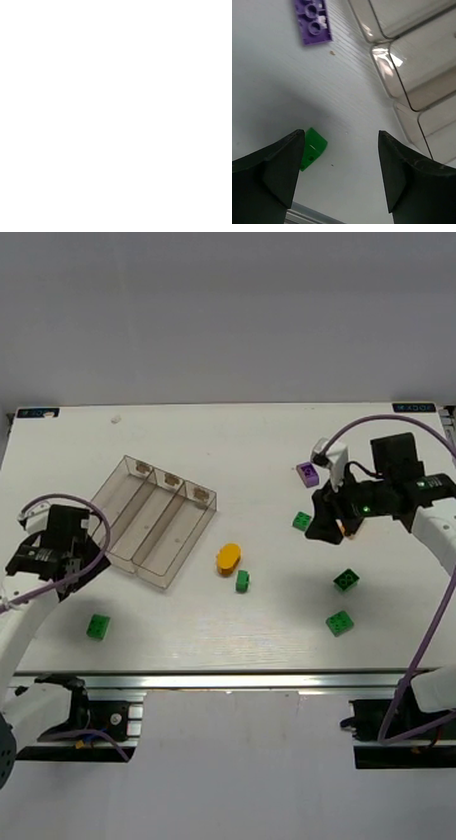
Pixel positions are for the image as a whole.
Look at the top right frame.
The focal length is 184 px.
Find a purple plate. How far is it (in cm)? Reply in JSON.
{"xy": [312, 21], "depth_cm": 19.0}
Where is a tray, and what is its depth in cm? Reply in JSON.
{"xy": [434, 70], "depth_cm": 24.5}
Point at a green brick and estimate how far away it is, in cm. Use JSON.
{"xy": [313, 148], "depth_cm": 22.9}
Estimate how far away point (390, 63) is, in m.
0.233
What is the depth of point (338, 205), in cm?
28.6
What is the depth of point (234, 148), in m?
0.234
